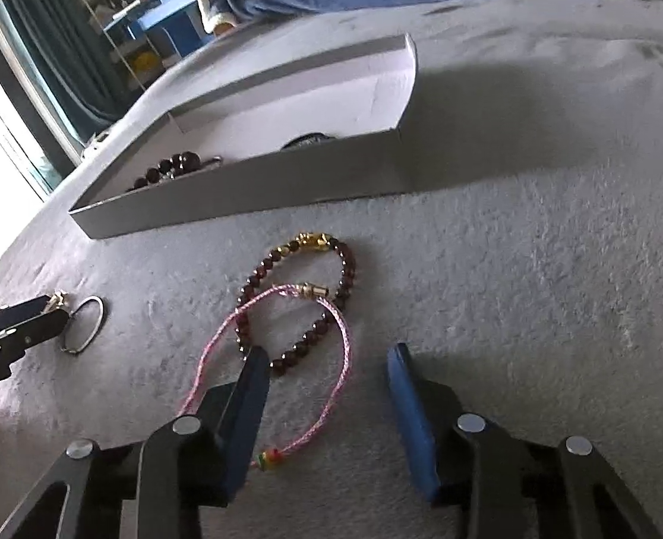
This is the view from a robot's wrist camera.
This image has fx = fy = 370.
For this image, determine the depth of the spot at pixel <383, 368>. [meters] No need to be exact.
~0.12 m
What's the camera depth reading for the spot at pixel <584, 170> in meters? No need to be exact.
~0.15 m
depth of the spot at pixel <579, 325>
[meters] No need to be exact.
~0.10 m
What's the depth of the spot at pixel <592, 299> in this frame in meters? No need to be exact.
~0.11 m
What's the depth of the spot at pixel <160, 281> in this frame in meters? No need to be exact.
~0.20 m
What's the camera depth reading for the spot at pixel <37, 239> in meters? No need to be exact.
~0.37 m
